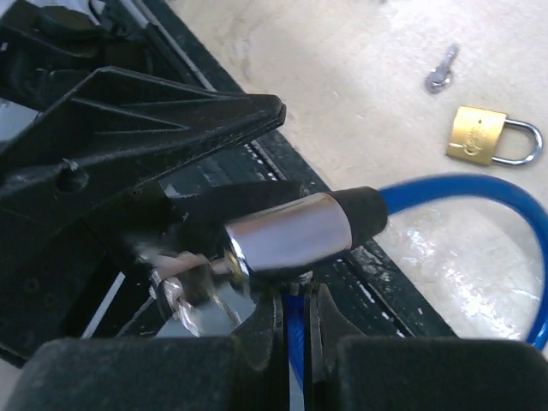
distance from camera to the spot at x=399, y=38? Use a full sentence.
The spot at x=399, y=38 sits 11.0 inches from the camera.
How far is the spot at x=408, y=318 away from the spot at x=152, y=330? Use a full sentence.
The actual distance between the spot at x=408, y=318 and the spot at x=152, y=330 is close to 8.7 inches.
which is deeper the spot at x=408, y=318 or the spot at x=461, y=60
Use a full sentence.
Between the spot at x=408, y=318 and the spot at x=461, y=60, the object deeper in the scene is the spot at x=408, y=318.
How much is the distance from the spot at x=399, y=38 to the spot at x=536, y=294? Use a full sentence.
Going straight from the spot at x=399, y=38 to the spot at x=536, y=294 covers 8.4 inches.
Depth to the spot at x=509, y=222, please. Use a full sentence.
The spot at x=509, y=222 is at a depth of 9.9 inches.
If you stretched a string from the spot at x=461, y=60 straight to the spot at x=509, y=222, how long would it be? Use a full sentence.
The distance of the spot at x=461, y=60 from the spot at x=509, y=222 is about 4.8 inches.
